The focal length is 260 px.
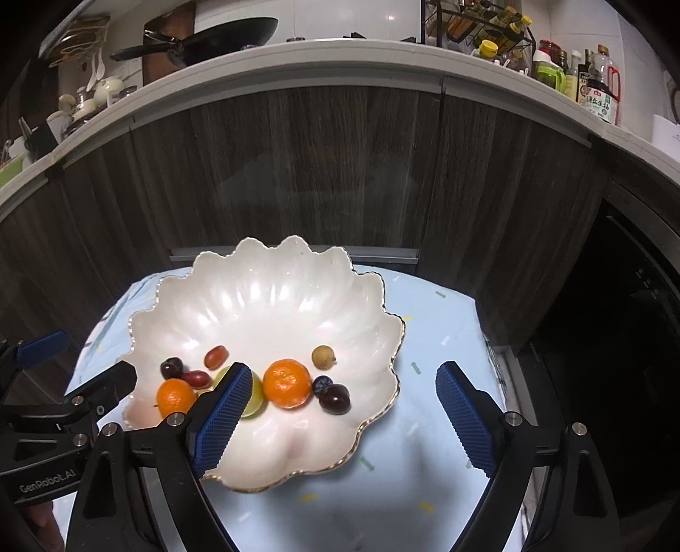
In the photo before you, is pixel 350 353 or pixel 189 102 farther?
pixel 189 102

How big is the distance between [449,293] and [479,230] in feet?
0.754

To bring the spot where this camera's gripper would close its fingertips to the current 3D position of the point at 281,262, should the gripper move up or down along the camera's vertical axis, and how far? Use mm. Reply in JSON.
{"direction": "up", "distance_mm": 75}

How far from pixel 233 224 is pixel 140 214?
262mm

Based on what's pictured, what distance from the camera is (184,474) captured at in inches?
1.78

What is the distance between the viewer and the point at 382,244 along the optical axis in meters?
0.513

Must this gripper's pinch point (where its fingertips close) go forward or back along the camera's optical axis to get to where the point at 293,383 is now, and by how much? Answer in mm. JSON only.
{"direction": "forward", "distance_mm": 85}

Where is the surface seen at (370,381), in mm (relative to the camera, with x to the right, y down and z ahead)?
(23, 77, 220)

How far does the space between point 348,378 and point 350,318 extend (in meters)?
0.066

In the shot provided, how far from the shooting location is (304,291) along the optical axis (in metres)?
0.318

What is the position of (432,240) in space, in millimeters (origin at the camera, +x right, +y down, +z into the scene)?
(179, -105, 498)

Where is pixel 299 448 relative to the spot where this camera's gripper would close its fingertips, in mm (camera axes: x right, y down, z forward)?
(-38, 95, 62)

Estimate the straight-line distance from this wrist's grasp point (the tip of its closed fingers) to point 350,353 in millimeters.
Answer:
140

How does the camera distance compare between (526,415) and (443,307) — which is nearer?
(443,307)

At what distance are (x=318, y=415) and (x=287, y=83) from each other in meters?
0.454

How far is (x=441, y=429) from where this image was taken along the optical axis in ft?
0.690

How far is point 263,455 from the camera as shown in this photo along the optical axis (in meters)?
0.188

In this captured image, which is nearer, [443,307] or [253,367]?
[253,367]

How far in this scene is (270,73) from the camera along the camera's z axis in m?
0.292

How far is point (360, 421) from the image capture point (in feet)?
0.598

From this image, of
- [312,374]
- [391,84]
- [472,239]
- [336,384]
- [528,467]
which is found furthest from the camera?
[472,239]

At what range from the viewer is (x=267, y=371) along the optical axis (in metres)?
0.222

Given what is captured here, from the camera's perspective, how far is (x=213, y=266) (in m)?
0.306

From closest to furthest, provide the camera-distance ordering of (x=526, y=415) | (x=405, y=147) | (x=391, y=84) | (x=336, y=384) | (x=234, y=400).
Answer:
(x=234, y=400) → (x=336, y=384) → (x=391, y=84) → (x=405, y=147) → (x=526, y=415)

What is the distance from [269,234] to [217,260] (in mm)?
213

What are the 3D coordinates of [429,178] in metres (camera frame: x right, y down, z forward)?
(0.151, -0.200, 0.411)

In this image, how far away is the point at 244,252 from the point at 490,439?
325 millimetres
